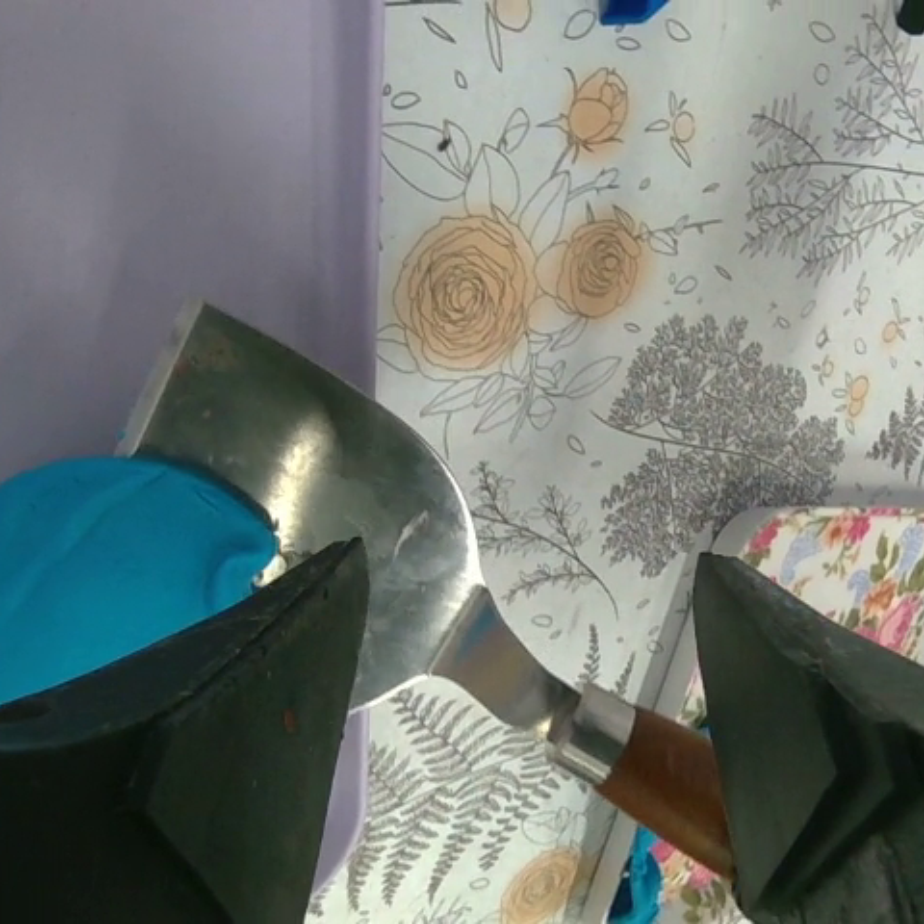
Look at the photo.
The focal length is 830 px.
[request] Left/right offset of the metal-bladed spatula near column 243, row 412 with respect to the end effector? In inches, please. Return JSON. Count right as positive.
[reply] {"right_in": -2.1}
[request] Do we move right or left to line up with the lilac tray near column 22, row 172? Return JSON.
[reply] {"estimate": "left"}
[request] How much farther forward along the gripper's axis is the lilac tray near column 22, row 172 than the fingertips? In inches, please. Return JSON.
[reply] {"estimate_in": 1.9}
